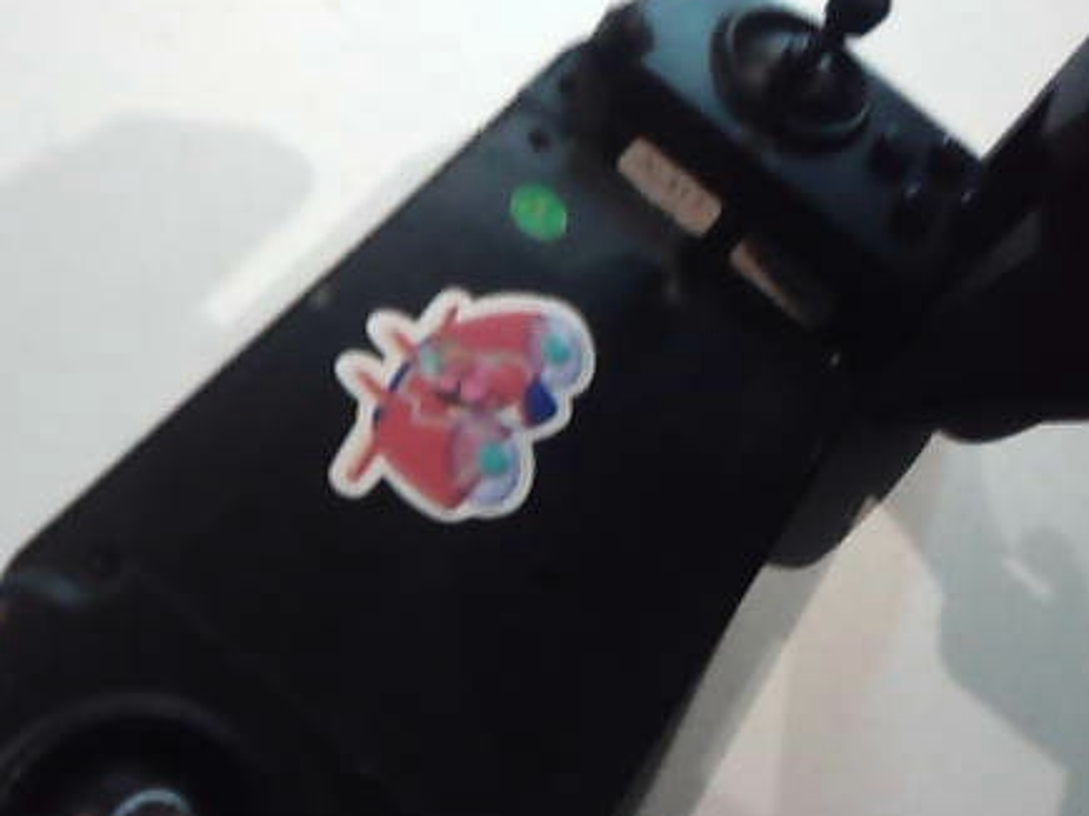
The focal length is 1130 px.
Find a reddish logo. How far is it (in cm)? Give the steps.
Location: (471, 379)
Opposite edges: (357, 400), (569, 411)
Size in pixels = √((569 - 357)² + (411 - 400)²) = 212 px
True size ≈ 3.4 cm
Distance from the camera = focal length × true size / size in pixels = 1130 × 3.4 / 212 = 18.1 cm
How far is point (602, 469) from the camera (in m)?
0.173
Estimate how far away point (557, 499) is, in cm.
16.8
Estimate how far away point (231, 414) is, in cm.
15.8
